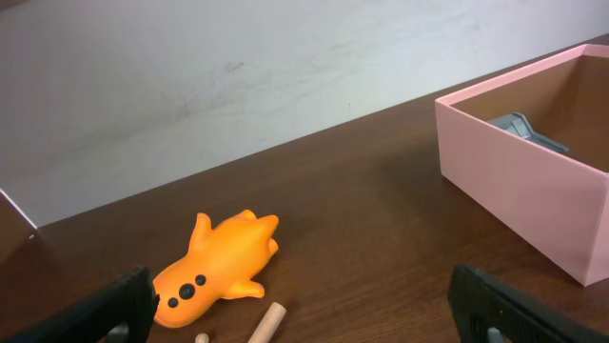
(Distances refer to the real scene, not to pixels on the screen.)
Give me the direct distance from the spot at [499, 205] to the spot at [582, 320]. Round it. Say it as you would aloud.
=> eleven centimetres
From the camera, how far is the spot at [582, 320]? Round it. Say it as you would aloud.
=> twenty-one centimetres
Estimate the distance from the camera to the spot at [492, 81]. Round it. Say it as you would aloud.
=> thirty-four centimetres
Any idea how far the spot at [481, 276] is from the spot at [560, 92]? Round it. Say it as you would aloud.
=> forty centimetres
